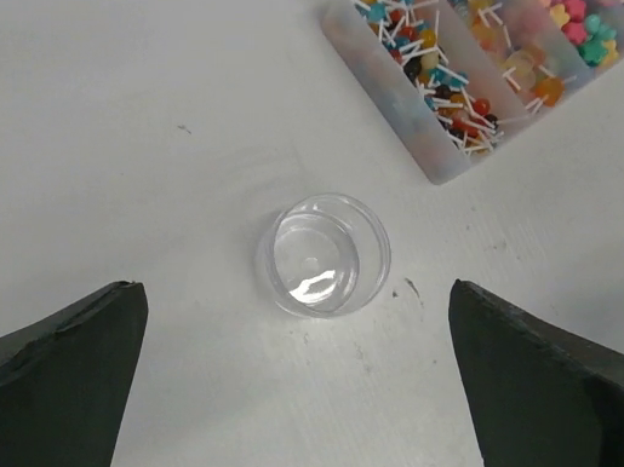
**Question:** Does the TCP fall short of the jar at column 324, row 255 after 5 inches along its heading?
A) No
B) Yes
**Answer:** B

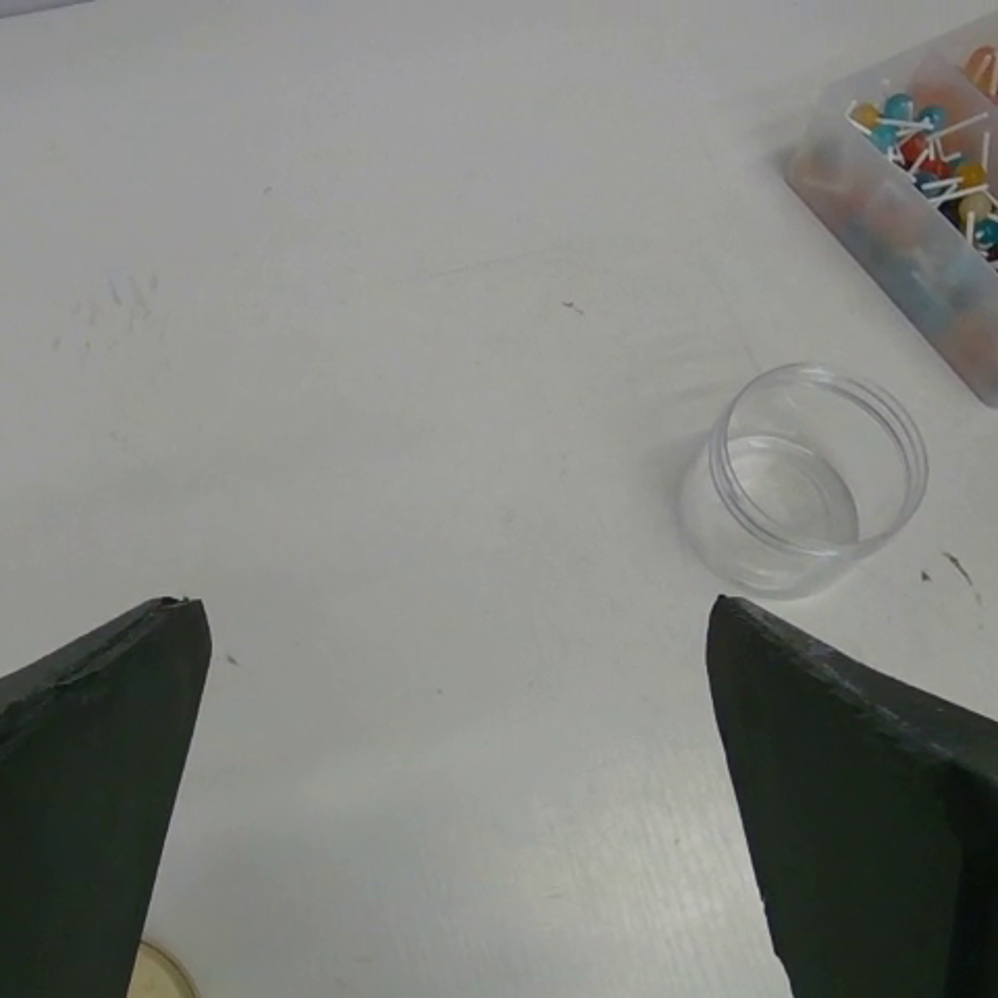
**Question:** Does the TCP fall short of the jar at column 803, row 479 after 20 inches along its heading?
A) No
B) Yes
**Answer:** A

